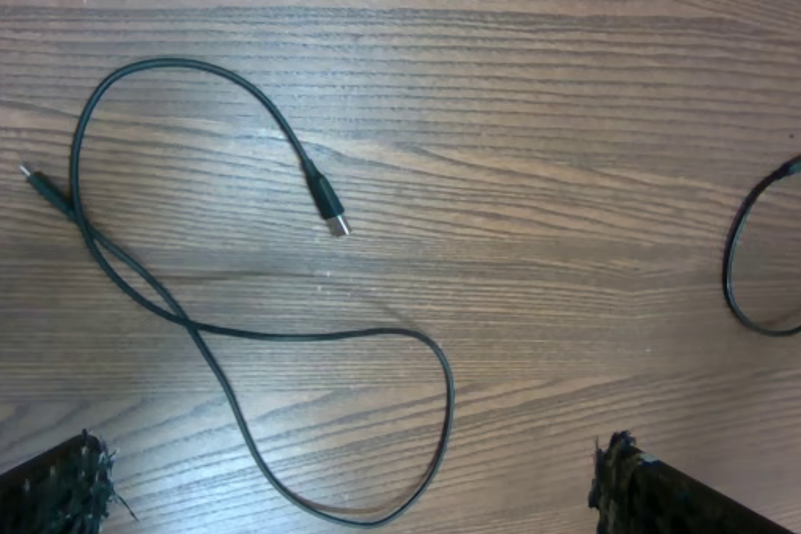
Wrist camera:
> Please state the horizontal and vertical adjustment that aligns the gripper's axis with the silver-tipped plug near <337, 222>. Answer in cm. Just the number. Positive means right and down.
(-1.3, 3.2)
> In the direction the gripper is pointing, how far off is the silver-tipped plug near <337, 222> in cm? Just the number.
22.8
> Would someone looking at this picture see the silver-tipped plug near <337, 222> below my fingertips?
no
